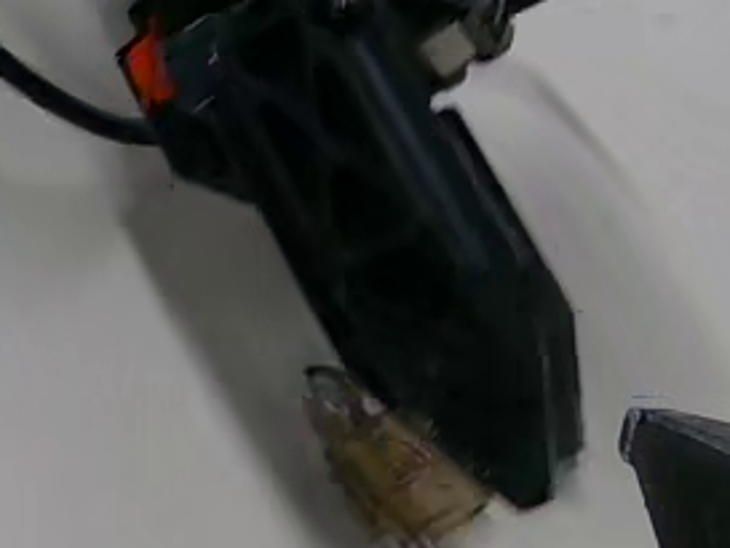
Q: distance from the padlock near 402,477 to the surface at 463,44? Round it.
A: 8cm
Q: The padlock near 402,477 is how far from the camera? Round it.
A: 20cm
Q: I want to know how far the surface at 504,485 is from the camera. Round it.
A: 16cm
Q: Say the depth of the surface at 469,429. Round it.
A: 16cm
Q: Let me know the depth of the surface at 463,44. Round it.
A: 17cm
